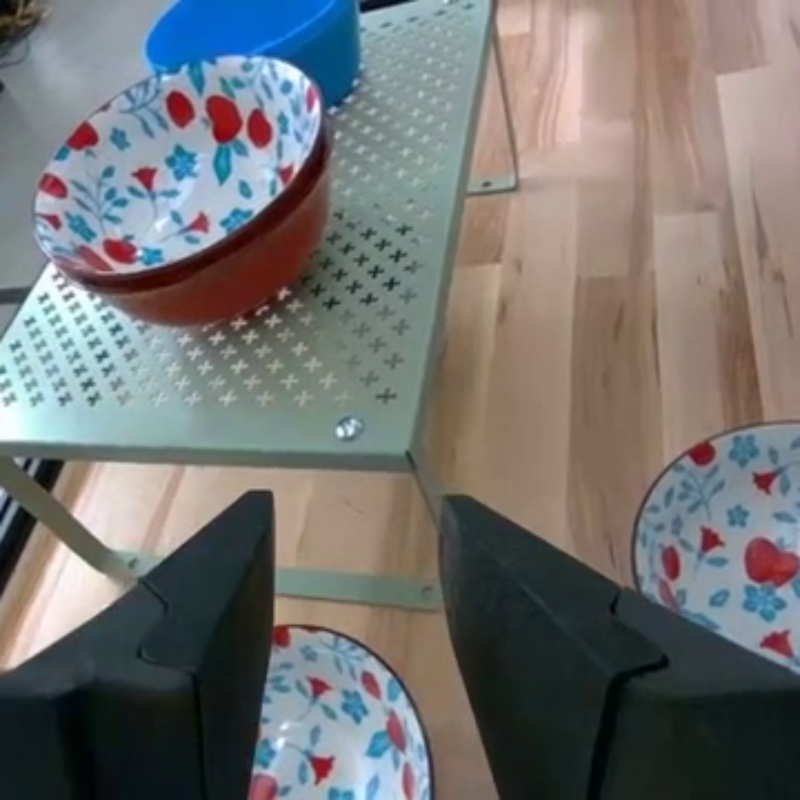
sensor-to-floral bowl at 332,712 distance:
11.8 inches
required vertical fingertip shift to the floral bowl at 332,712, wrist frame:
6.6 inches down
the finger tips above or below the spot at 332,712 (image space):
above
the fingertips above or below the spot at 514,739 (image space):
above
